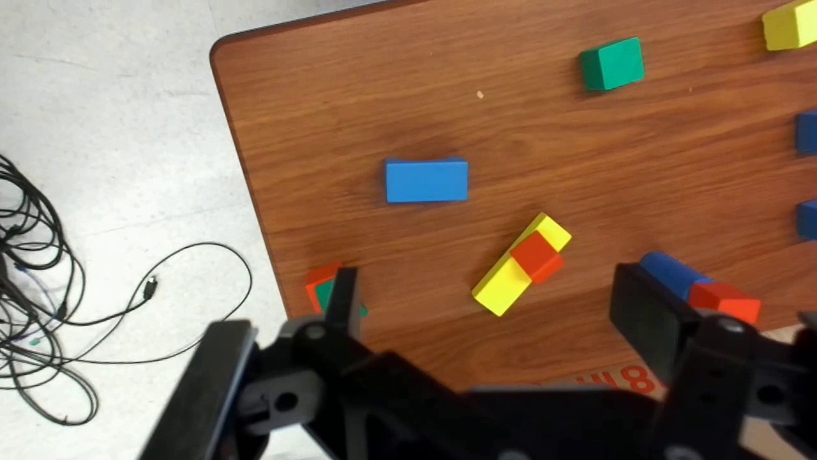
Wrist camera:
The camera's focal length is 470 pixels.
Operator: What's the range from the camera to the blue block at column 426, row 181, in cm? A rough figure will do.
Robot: About 36 cm
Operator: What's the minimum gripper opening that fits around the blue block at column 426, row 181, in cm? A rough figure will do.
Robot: About 3 cm
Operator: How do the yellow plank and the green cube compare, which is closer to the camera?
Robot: The green cube
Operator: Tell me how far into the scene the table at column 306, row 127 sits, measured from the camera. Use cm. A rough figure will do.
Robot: About 37 cm
